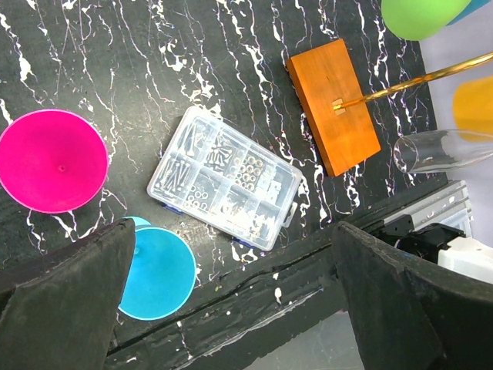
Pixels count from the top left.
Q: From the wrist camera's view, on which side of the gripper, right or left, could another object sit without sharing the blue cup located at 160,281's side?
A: right
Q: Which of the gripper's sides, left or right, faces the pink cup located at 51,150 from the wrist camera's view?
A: left
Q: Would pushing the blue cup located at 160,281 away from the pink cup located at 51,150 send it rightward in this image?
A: yes
